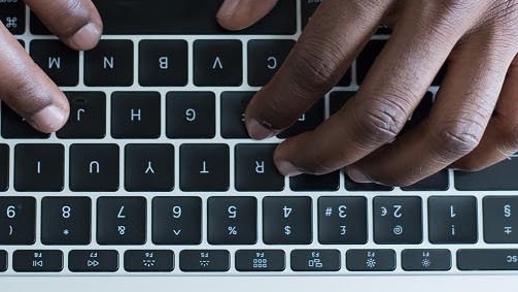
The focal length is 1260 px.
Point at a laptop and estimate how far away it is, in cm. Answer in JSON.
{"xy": [130, 168], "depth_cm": 44.2}
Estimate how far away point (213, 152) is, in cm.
44.3
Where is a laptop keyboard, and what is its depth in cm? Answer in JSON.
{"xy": [103, 163], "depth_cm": 44.2}
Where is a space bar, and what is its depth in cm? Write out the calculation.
Position in the image: (175, 10)
Opposite edges: (36, 17), (295, 17)
Size in pixels = 295 - 36 = 259 px
Real size ~ 9.2 cm
Depth = focal length * real size / size in pixels = 1260 * 9.2 / 259 = 44.8 cm
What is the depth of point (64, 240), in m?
0.439
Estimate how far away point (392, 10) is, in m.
0.434
